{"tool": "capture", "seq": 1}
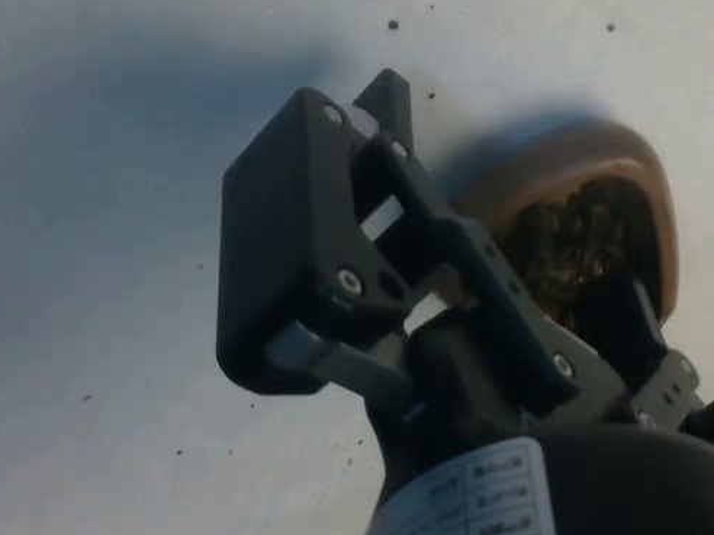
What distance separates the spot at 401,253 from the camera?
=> around 18.8 centimeters
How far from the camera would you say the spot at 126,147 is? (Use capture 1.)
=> around 24.7 centimeters
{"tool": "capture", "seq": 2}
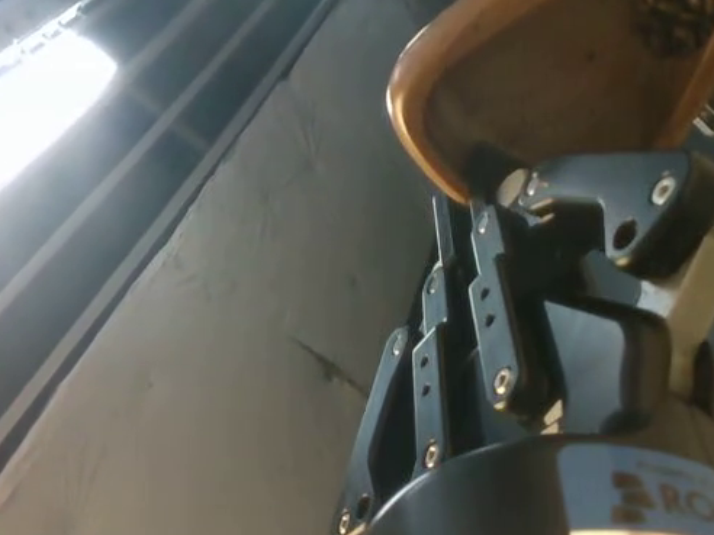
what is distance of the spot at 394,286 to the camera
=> around 293.4 centimeters
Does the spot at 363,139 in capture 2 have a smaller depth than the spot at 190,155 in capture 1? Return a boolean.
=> false
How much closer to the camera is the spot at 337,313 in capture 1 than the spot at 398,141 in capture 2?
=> 330.3 centimeters
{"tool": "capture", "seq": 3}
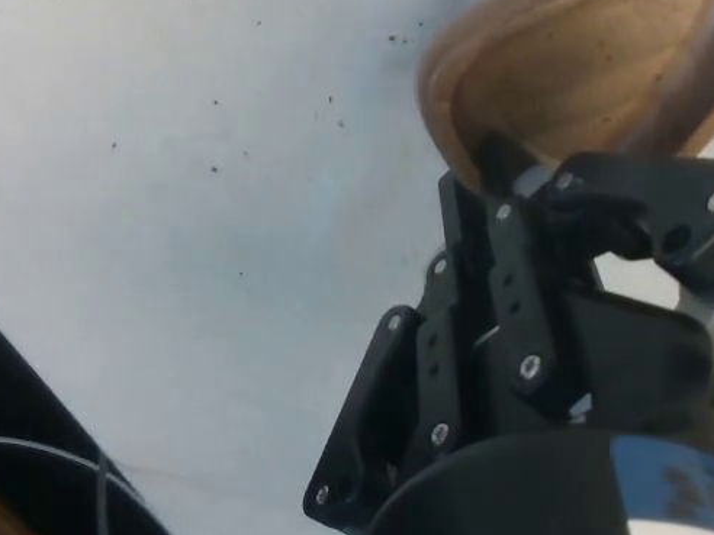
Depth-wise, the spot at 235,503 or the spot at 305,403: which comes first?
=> the spot at 305,403
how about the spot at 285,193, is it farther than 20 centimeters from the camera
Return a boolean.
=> true
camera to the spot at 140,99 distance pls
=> around 37.2 centimeters
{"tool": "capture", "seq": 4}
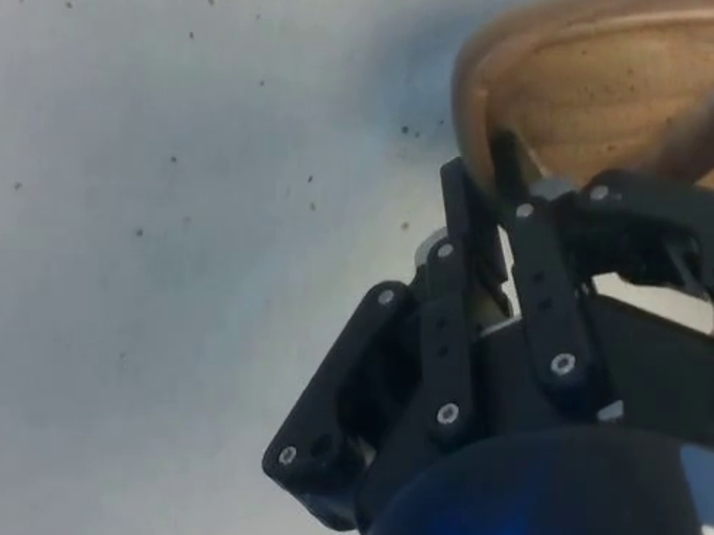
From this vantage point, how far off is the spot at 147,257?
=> around 34.4 centimeters
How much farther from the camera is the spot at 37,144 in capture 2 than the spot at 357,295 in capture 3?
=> 176.4 centimeters
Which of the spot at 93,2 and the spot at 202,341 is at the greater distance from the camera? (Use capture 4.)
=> the spot at 202,341
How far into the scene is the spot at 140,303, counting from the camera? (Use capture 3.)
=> around 47.7 centimeters
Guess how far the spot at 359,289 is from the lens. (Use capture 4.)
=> around 35.4 centimeters
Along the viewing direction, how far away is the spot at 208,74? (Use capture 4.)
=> around 29.5 centimeters
